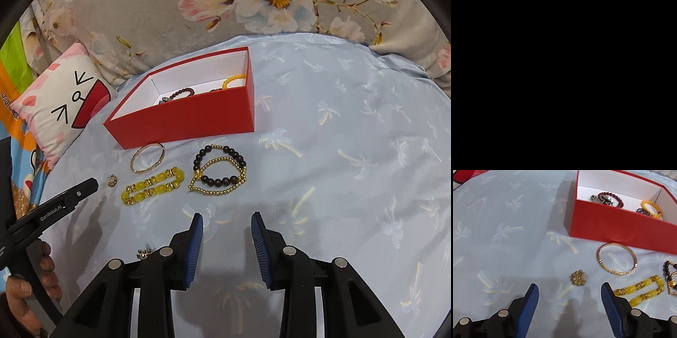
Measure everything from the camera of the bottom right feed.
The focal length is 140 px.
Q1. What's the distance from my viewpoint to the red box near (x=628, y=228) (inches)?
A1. 7.2 in

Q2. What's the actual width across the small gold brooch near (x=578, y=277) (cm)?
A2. 2.0 cm

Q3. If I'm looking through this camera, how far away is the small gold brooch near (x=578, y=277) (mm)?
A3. 164 mm

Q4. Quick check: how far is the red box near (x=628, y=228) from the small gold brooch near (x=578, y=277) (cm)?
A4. 9.8 cm

